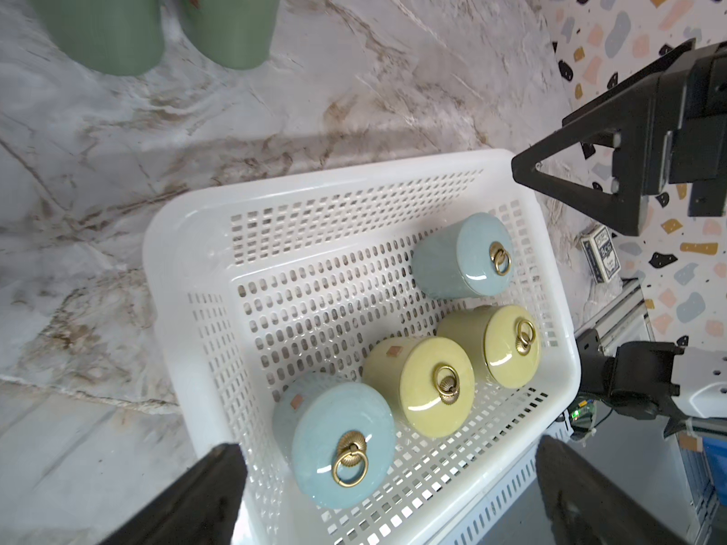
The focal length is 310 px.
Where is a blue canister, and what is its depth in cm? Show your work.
Position in the image: (333, 426)
Opposite edges: (288, 459), (389, 409)
Span in the image = sqrt((389 - 288)^2 + (459 - 409)^2) = 113 px
Real span ≈ 7.7 cm
Distance from the camera = focal length * real span / span in the image = 310 * 7.7 / 113 = 21.1 cm
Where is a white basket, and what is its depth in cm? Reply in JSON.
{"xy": [279, 262], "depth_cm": 28.6}
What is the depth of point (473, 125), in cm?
45.5
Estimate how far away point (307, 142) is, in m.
0.325
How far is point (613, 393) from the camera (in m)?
0.412
